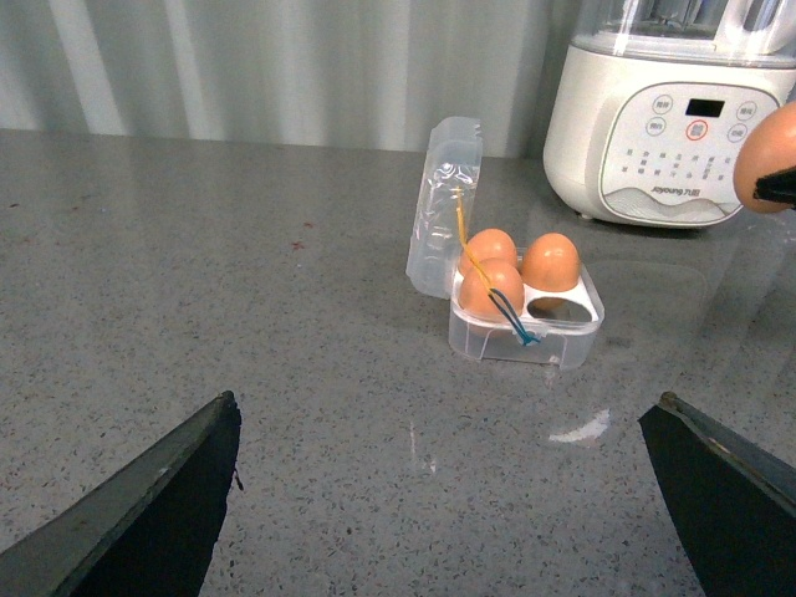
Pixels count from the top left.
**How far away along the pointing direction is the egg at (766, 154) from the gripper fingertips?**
roughly 17.9cm

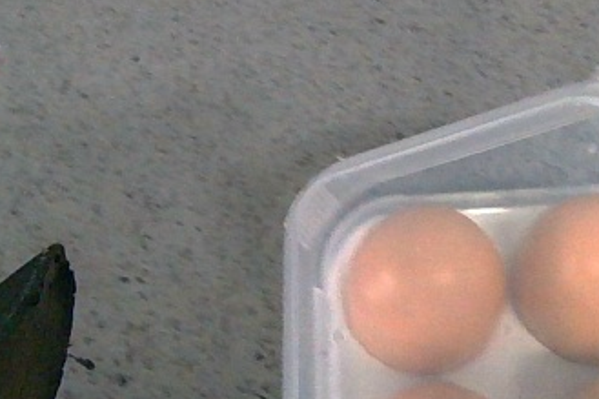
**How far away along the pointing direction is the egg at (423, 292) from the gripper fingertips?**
roughly 5.1cm

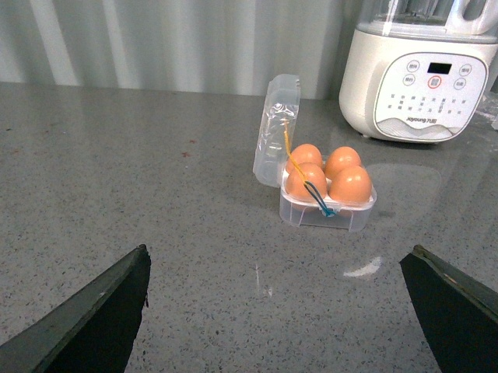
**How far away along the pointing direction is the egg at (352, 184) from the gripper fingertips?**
roughly 19.2cm

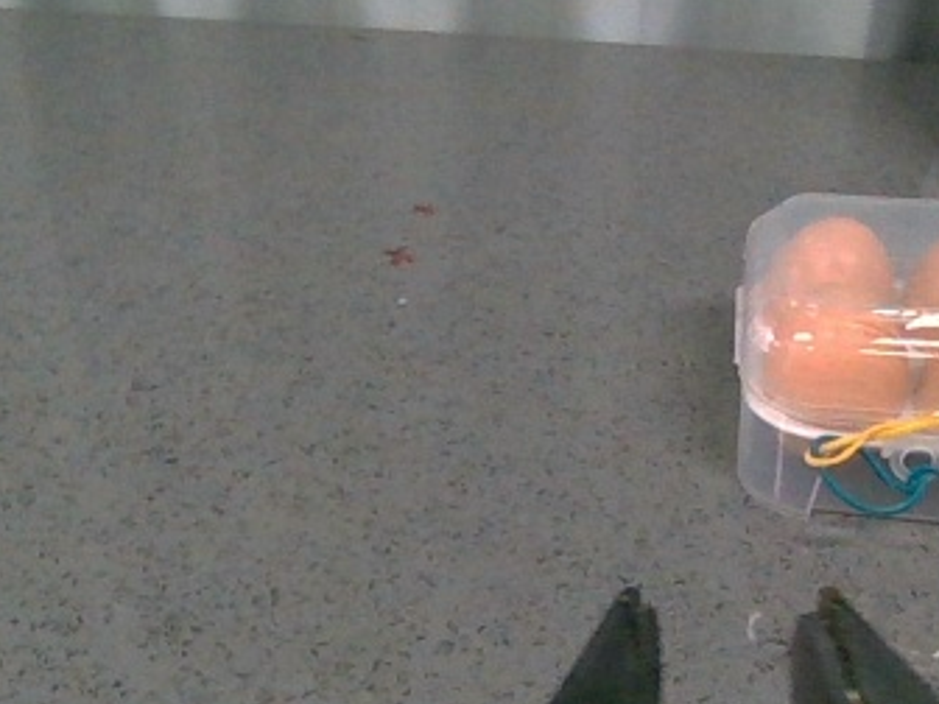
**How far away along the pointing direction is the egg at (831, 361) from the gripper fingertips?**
roughly 19.3cm

